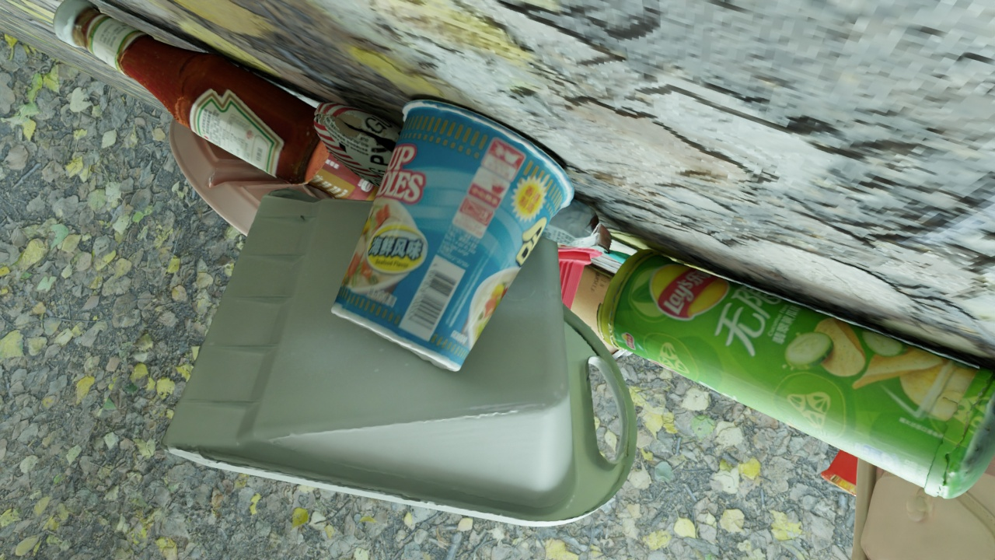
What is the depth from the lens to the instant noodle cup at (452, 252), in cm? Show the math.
Edge pixels: (502, 125), (394, 343)
Real span across the line of sight ≈ 12.2 cm
Apparent span = √((502 - 394)² + (343 - 125)²) = 243 px
Focal length ≈ 710 px
Distance from the camera = focal length · real span / apparent span = 710 · 12.2 / 243 = 35.6 cm
